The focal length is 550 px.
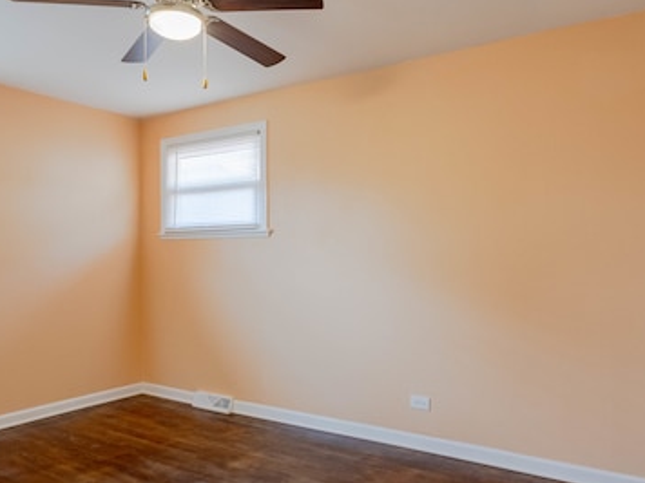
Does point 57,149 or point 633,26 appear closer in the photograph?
point 633,26

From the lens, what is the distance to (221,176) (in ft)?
15.3

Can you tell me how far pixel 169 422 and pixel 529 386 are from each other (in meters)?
2.67

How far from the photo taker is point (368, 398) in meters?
3.87

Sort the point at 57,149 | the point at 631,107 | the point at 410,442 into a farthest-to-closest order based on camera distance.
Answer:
the point at 57,149 → the point at 410,442 → the point at 631,107

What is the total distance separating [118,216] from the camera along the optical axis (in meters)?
4.99

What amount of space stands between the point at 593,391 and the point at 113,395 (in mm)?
3880

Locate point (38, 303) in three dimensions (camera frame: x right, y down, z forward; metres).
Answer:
(-2.30, 0.50, 4.30)

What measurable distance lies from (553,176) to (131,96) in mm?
3226

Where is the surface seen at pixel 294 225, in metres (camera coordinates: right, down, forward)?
(-0.23, -0.12, 4.24)

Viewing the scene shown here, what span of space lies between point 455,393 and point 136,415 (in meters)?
2.58

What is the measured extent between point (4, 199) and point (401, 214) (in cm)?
299

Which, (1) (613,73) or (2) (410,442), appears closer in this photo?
(1) (613,73)

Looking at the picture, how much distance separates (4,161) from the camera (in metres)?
4.09

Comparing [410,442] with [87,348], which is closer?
[410,442]

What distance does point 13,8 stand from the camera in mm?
2827

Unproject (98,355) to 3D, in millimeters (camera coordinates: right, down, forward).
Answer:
(-2013, 1026, 4766)

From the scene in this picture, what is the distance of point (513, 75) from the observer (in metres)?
3.38

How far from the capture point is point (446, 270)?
11.7 ft

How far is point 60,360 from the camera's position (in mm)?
4448

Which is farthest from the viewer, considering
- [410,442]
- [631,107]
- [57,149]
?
[57,149]

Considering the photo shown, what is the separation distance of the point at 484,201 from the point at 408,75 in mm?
1019

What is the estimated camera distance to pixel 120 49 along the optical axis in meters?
3.42
